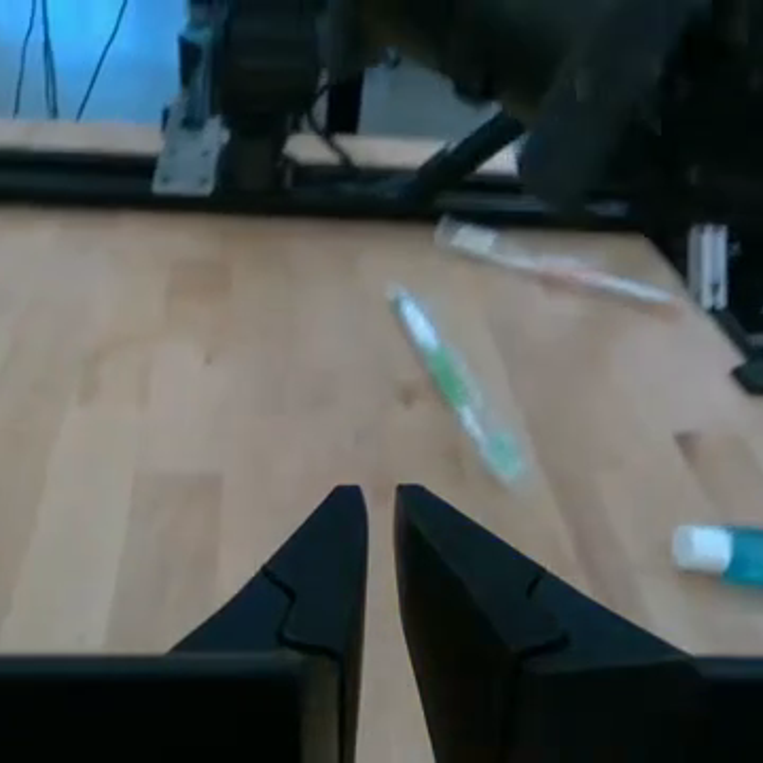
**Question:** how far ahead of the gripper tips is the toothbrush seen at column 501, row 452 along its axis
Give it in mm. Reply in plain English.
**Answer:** The fingertips would draw level with the toothbrush seen at column 501, row 452 after a forward move of 271 millimeters.

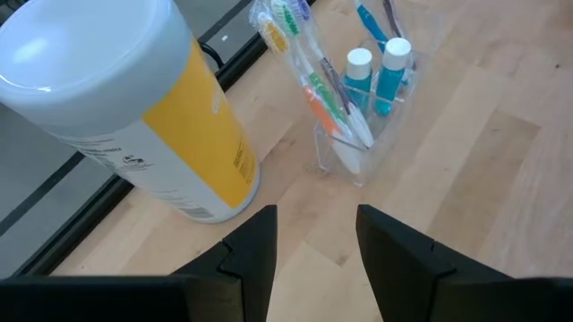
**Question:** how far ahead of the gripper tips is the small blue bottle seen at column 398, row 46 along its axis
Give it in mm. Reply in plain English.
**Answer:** The fingertips would draw level with the small blue bottle seen at column 398, row 46 after a forward move of 190 millimeters.

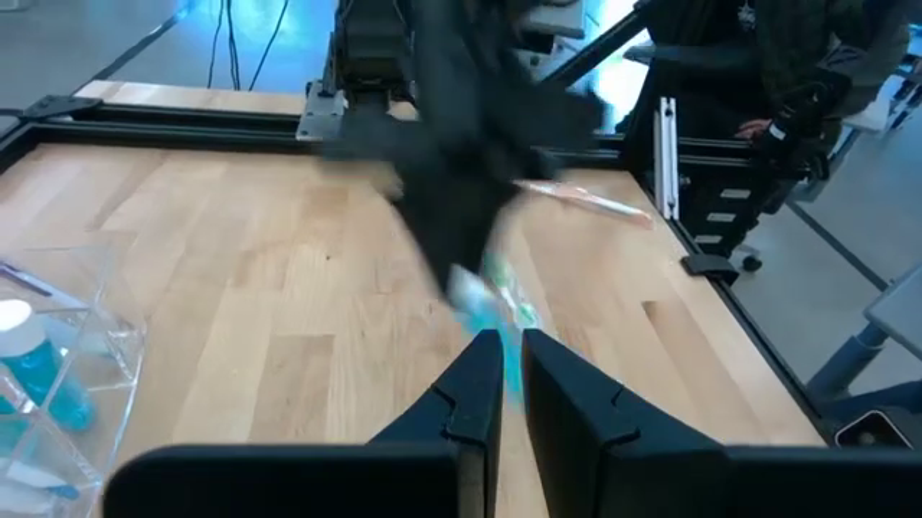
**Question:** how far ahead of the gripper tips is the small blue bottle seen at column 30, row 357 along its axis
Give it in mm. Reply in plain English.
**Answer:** The fingertips would draw level with the small blue bottle seen at column 30, row 357 after a forward move of 113 millimeters.

